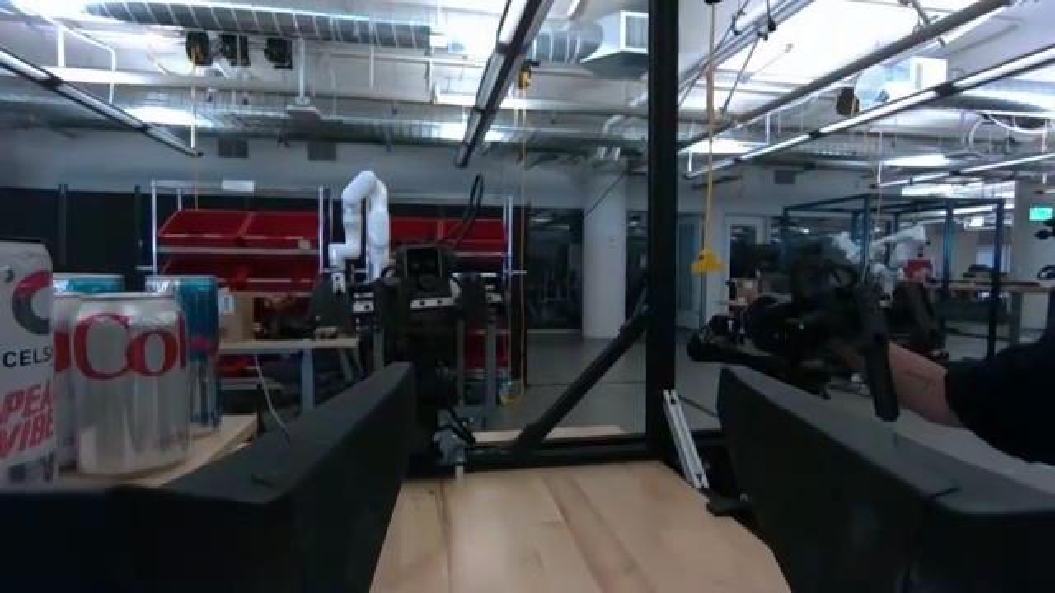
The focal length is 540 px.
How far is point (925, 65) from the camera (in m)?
3.93
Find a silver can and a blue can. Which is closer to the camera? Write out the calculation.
Silver can: pixel (68, 298), depth ≈ 35.0 cm
Blue can: pixel (195, 290), depth ≈ 43.9 cm
Comparison: 35.0 < 43.9
Closer to the camera: silver can
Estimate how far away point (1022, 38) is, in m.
3.56
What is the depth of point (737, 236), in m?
5.01
